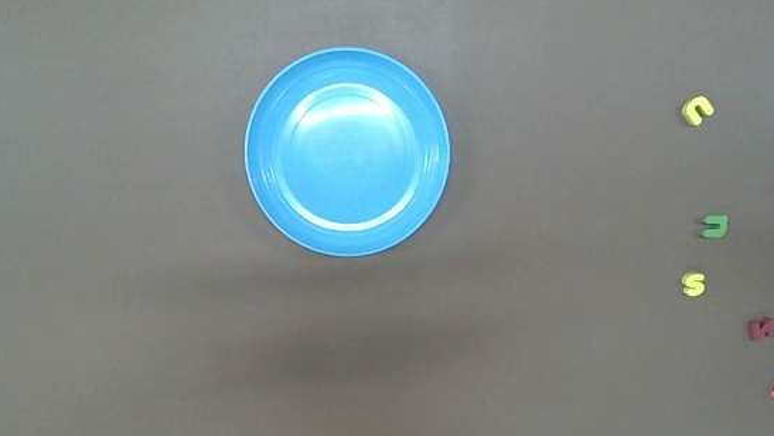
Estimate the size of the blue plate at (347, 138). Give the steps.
Physical span ≈ 19.6 cm
Edge pixels: (347, 48), (347, 255)
Span in the image = 255 - 48 = 207 px
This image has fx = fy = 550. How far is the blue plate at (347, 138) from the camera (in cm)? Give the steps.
Depth = focal length * physical span / span in the image = 550 * 19.6 / 207 = 52.1 cm
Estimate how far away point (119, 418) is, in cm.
60.7
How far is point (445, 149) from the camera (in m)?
0.53
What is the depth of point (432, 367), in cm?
59.9
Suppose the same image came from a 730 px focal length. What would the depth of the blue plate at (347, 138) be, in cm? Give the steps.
Depth = focal length * physical span / span in the image = 730 * 19.6 / 207 = 69.1 cm
